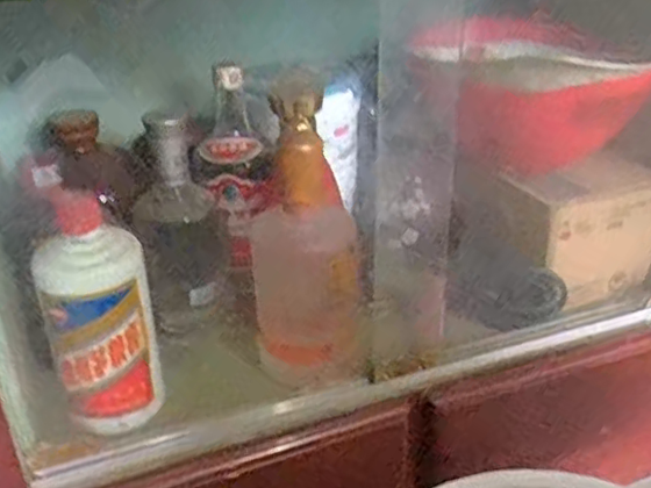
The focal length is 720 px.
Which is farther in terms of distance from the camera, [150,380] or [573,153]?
[573,153]

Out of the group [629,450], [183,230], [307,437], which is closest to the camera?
[307,437]

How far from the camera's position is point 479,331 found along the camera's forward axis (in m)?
0.679

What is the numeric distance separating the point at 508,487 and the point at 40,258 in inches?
14.73

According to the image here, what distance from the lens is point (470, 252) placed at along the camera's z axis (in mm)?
689

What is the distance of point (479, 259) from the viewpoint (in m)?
0.687

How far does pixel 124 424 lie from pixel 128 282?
0.363ft

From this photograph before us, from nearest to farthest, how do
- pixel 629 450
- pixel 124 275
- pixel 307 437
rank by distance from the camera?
pixel 124 275 → pixel 307 437 → pixel 629 450

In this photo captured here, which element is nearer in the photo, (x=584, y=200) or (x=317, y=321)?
(x=317, y=321)

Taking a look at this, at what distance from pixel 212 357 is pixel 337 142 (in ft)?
0.828

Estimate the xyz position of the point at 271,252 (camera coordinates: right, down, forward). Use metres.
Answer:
(-0.043, 0.007, 0.567)

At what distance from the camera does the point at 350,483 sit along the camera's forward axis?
0.639 metres

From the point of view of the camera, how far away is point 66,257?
1.603 feet

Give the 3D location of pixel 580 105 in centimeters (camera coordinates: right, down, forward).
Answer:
(21.0, -11.5, 60.0)

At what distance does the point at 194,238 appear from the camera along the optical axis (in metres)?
0.628

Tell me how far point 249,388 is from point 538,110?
1.163 feet

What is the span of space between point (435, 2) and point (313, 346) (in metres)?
0.432

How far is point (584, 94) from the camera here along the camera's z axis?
1.916ft

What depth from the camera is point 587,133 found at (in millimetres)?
636

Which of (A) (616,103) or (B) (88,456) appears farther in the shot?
(A) (616,103)

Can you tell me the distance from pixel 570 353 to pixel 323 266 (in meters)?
0.251

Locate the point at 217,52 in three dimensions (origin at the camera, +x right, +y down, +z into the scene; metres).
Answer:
(-0.114, -0.202, 0.757)

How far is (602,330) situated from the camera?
664 millimetres
